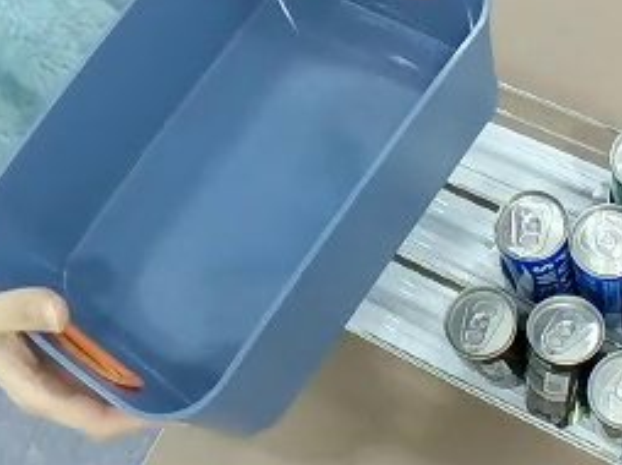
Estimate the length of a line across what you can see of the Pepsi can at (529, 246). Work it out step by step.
Real size ≈ 4.4 cm
Edge pixels: (501, 250), (567, 243)
Size in the image = √((567 − 501)² + (250 − 243)²) = 66 px
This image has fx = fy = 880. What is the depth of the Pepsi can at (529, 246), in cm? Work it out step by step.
Depth = focal length × real size / size in the image = 880 × 4.4 / 66 = 58.7 cm
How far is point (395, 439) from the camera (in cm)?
70.9
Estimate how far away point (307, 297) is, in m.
0.466
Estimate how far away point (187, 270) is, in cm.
57.0
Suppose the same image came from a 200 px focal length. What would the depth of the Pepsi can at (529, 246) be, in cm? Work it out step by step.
Depth = focal length × real size / size in the image = 200 × 4.4 / 66 = 13.3 cm
